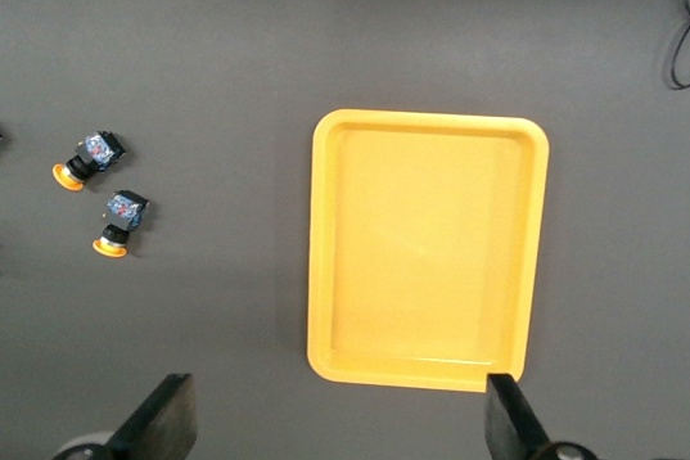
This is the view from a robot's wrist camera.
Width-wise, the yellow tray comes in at 26.7 centimeters.
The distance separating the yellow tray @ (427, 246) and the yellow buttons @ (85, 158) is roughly 42.8 centimeters.
